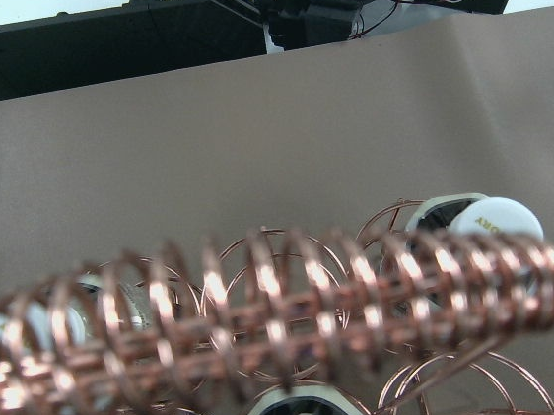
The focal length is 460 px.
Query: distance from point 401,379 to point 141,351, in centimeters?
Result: 26.1 centimeters
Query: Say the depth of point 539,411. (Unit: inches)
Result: 13.1 inches
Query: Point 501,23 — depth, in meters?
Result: 0.467 meters
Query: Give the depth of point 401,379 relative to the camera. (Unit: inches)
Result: 13.7 inches
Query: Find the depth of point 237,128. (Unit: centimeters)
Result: 44.7 centimeters
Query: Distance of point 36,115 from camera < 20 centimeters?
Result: No
